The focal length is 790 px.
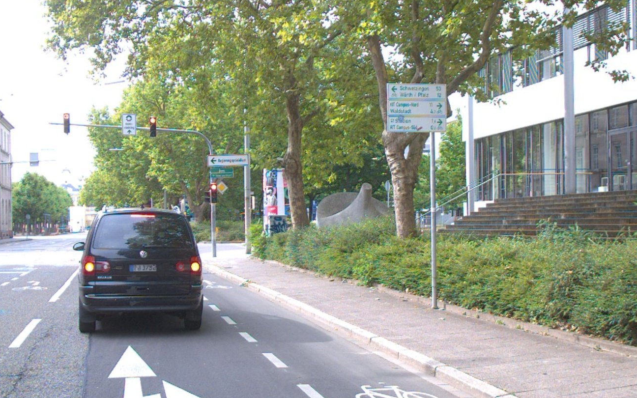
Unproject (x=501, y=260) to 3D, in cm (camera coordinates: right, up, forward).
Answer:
(302, -97, 1312)

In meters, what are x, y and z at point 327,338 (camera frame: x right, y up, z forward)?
(0.12, -1.84, 10.93)

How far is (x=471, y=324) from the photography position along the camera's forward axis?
11.1 m

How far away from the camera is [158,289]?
10713 mm

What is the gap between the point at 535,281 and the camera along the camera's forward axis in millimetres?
10709

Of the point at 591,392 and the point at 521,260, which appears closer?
the point at 591,392

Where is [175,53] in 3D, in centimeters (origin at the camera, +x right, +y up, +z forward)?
(-573, 553, 3179)

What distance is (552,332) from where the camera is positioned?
9859mm

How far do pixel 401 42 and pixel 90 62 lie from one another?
601 inches

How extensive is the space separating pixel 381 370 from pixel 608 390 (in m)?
2.44

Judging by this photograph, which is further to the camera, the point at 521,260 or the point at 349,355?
the point at 521,260

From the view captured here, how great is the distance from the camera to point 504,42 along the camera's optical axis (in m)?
20.5

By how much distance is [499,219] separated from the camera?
26504 mm

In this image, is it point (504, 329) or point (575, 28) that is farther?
point (575, 28)

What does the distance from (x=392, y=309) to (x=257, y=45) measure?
39.0ft

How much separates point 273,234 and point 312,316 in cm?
1893

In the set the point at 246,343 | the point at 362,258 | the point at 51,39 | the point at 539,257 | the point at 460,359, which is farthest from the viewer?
the point at 51,39

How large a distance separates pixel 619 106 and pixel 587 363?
24468mm

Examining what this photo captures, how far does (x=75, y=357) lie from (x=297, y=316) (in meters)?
4.99

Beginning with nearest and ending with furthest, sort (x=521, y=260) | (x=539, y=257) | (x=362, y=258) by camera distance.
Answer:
1. (x=539, y=257)
2. (x=521, y=260)
3. (x=362, y=258)

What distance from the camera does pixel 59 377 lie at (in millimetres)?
8032

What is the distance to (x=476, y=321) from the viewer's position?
11.3m

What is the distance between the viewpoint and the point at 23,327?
11.8 meters
